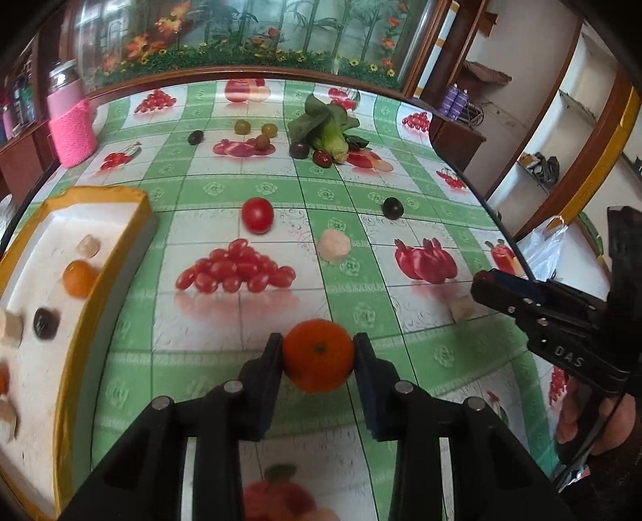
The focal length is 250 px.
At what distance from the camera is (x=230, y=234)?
0.21m

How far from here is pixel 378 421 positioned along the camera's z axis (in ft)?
0.20

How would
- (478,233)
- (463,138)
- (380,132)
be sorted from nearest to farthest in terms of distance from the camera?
1. (478,233)
2. (380,132)
3. (463,138)

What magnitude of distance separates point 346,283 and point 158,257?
0.16 meters

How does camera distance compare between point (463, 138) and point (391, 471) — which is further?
point (463, 138)

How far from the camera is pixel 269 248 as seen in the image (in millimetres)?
208

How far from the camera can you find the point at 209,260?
18.8cm

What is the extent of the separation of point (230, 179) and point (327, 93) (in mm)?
315

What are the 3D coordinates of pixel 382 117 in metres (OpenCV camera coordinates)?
(0.143, -0.345, 0.441)

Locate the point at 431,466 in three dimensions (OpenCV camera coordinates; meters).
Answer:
(0.027, 0.045, 0.040)

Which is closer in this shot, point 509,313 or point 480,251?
point 509,313

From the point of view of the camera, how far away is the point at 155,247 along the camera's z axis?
7.12 inches

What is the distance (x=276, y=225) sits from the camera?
225mm

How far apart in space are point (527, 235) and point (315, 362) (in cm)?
113.6

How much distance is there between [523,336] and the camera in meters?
0.22

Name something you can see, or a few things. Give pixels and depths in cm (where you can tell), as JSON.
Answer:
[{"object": "small pale cube", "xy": [462, 309], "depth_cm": 21.5}, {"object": "yellow-rimmed white tray", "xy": [102, 277]}, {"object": "pale round slice", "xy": [333, 245], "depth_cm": 20.3}, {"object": "dark plum", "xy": [392, 207], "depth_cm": 26.3}, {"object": "red tomato", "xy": [258, 215], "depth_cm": 19.8}, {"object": "orange tangerine", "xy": [319, 356], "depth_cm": 9.7}]

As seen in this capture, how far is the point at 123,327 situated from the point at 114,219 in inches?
4.61

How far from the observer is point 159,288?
16.3 centimetres
